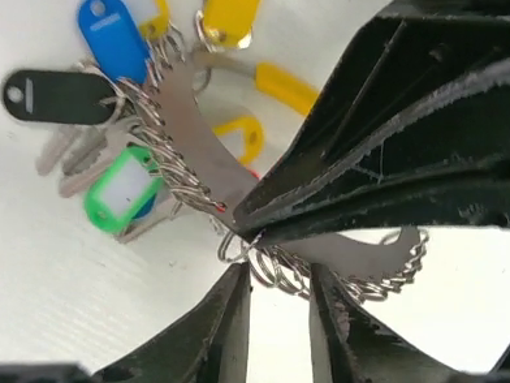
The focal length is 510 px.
### Going left to right through the image, is the green tag located at (130, 181) the first of the green tag located at (130, 181) and the black tag located at (47, 97) you would count?
[a] yes
[b] no
b

### Does nudging the black tag located at (47, 97) toward the right edge of the picture mean closing in on the green tag located at (130, 181) sideways?
[a] yes
[b] no
a

### In a selfie-style mirrored version of this photo, is the blue tag located at (108, 26) on the left side?
[a] no
[b] yes
a

